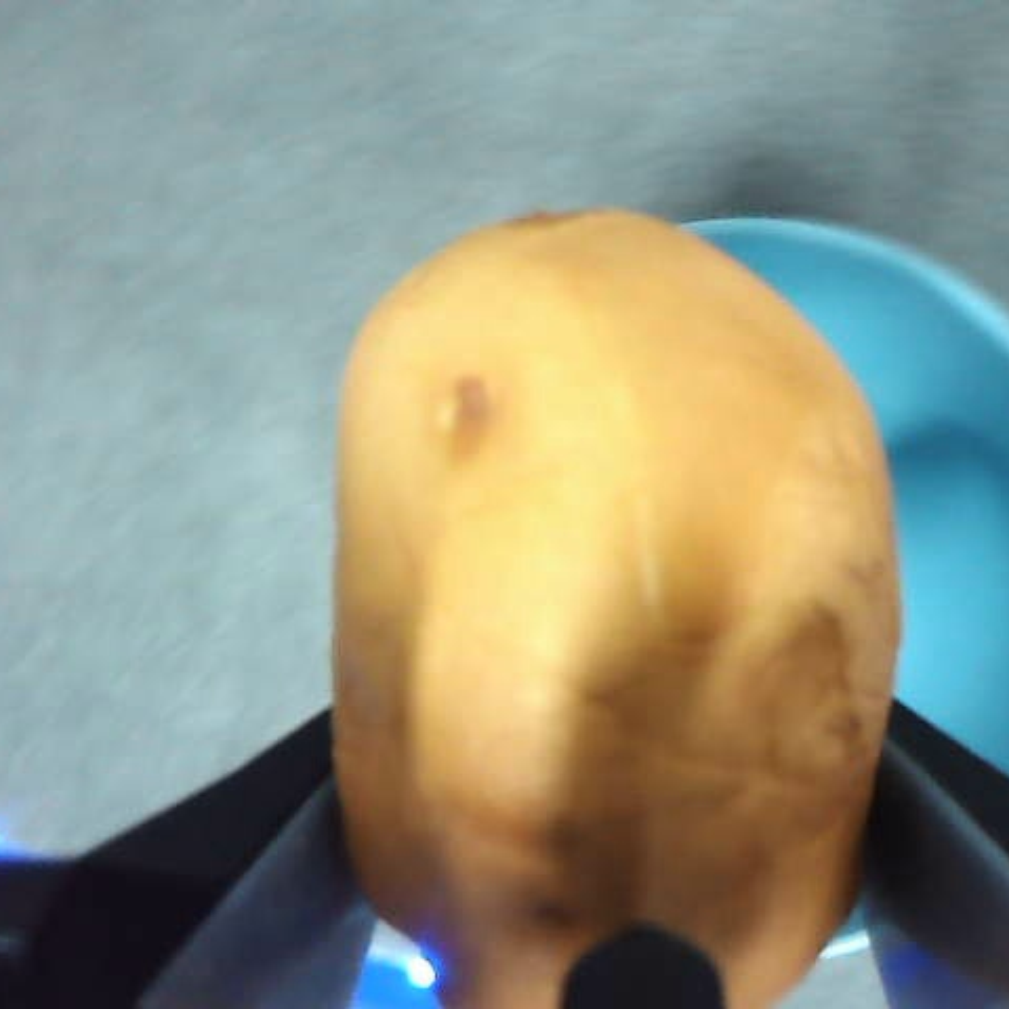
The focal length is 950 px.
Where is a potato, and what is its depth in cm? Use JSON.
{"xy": [614, 610], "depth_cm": 7.0}
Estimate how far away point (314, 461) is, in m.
0.22
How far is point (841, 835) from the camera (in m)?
0.09
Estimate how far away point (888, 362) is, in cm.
17.3
